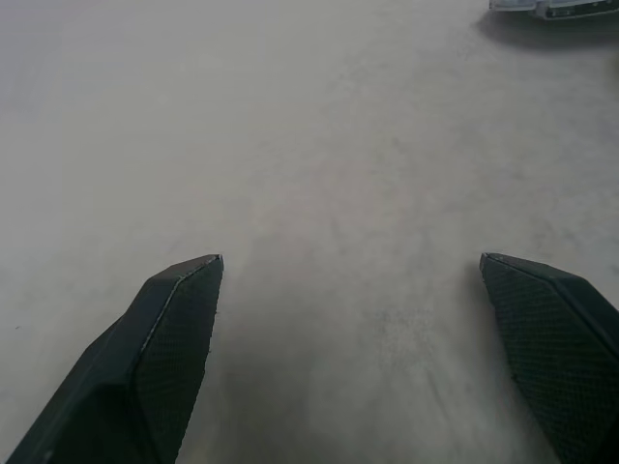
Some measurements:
<question>Report the depth value at the surface at 411,177. A rough figure will do.</question>
<answer>Around 127 millimeters.</answer>
<question>What's the distance to the surface at 412,132 from the camera position? A rough figure will do.</question>
<answer>It's about 140 millimeters away.</answer>
<question>Could you estimate how far the surface at 614,191 is from the camera? A rough figure will do.</question>
<answer>112 millimeters.</answer>
<question>Is the surface at 573,253 out past 60 millimeters from the camera? Write 1 for yes and 0 for no.</question>
<answer>1</answer>
<question>What depth does the camera see the surface at 373,217 at? A rough figure will do.</question>
<answer>The camera is 119 millimeters from the surface at 373,217.</answer>
<question>Compare the depth of the surface at 433,335 and the surface at 194,231. Which is farther?</question>
<answer>The surface at 194,231 lies farther out.</answer>
<question>Straight-line distance, the surface at 194,231 to the surface at 614,191? A rough figure will do.</question>
<answer>I get 129 millimeters.</answer>
